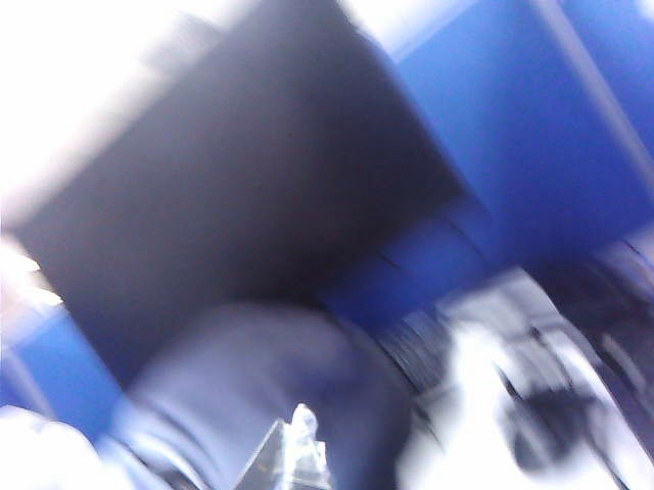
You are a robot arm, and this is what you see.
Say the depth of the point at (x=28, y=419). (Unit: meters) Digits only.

0.788

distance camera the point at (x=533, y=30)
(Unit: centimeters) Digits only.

60.7

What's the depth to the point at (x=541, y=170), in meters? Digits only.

0.655

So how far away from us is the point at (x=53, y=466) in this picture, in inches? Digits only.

29.3

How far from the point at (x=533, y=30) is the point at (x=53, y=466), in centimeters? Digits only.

96.1

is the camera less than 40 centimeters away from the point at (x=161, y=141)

No.

